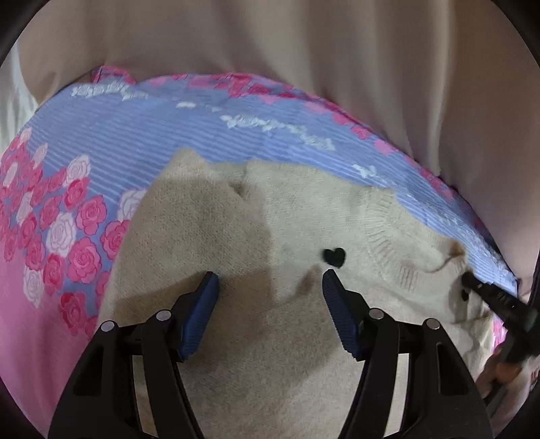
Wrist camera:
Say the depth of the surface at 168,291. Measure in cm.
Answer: 9.9 cm.
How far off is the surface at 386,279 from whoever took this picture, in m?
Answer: It's 0.148 m away.
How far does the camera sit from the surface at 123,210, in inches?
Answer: 4.9 in or so.
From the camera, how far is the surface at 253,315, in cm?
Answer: It's roughly 10.8 cm from the lens.
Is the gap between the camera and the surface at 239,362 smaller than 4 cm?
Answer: No.
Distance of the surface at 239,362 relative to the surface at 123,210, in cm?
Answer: ~12.6 cm
